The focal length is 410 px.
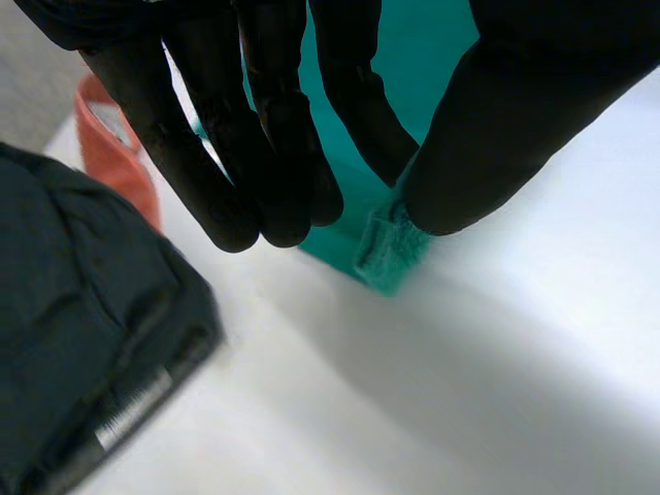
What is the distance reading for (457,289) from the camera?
0.702ft

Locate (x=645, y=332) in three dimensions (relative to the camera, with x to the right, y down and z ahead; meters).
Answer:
(0.142, 0.037, 0.182)

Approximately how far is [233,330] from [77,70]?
0.588m

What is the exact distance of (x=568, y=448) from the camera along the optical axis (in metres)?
0.173

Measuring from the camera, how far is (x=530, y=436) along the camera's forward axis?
17.9 cm

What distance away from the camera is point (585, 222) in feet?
0.680

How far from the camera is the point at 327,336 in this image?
8.97 inches

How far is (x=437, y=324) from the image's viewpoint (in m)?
0.211

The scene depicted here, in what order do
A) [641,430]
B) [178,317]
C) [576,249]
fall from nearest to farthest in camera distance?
1. [641,430]
2. [576,249]
3. [178,317]

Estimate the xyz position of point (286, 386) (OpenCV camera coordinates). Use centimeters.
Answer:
(-2.5, 7.5, 22.5)

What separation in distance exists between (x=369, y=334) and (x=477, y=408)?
0.064 metres

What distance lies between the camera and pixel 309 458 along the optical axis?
205 mm

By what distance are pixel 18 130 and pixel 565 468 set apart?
76.1 cm

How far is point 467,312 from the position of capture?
0.208 m

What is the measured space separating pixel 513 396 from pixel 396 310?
69mm

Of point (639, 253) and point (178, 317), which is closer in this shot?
point (639, 253)

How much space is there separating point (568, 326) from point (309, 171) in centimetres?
14.8

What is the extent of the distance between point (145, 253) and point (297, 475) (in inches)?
6.98

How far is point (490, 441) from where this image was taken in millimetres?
183

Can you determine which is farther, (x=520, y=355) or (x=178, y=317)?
(x=178, y=317)

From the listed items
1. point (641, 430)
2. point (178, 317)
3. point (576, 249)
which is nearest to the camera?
point (641, 430)

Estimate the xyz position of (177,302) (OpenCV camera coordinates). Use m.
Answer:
(-0.101, 0.034, 0.267)
